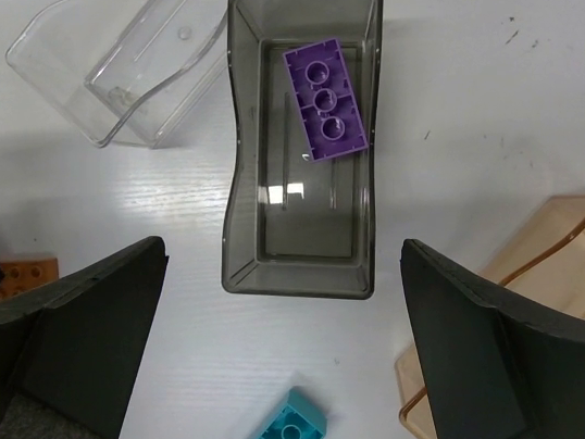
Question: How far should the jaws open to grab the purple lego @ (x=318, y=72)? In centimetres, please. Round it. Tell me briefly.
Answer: Around 3 cm across.

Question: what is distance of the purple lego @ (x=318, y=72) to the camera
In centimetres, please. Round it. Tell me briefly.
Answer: 24 cm, roughly.

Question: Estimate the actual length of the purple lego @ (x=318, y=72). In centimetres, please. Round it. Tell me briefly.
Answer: 6 cm, roughly.

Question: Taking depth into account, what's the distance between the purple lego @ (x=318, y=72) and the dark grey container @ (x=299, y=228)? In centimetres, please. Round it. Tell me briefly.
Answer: About 10 cm, straight-line.

